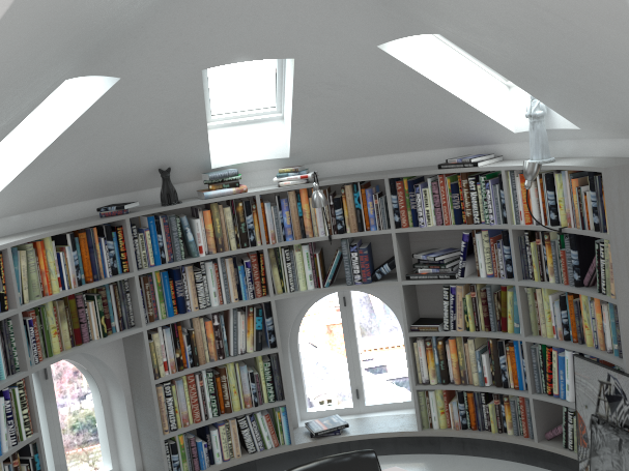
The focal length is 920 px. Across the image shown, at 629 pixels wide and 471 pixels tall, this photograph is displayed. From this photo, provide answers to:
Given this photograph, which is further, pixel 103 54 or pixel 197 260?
pixel 197 260

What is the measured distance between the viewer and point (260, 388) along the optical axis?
680 cm

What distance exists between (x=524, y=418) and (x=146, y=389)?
8.50 ft

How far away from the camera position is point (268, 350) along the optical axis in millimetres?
6743

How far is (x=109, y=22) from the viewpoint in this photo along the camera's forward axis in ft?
13.3

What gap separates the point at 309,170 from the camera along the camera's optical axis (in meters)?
6.92

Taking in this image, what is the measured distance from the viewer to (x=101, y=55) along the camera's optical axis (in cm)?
476

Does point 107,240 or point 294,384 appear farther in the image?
point 294,384

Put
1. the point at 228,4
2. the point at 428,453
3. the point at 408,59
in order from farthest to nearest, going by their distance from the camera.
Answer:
1. the point at 428,453
2. the point at 408,59
3. the point at 228,4

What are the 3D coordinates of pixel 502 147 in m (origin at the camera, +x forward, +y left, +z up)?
(6.31, -1.31, 0.61)

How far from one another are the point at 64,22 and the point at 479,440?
14.6 feet

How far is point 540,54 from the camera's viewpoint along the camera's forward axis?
172 inches

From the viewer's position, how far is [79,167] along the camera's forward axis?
234 inches

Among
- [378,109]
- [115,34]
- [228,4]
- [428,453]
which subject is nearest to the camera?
[115,34]

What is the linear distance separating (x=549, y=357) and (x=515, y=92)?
1756mm

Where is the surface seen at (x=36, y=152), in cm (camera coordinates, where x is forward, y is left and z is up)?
(546, 162, 49)

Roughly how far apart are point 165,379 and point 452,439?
207 centimetres

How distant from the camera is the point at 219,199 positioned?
6.53m

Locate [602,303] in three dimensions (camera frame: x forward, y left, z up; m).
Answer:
(5.47, -1.73, -0.41)

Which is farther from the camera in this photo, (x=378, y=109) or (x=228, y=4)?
(x=378, y=109)

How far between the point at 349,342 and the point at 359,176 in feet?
4.54

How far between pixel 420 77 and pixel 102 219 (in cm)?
228

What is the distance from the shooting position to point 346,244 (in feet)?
21.8
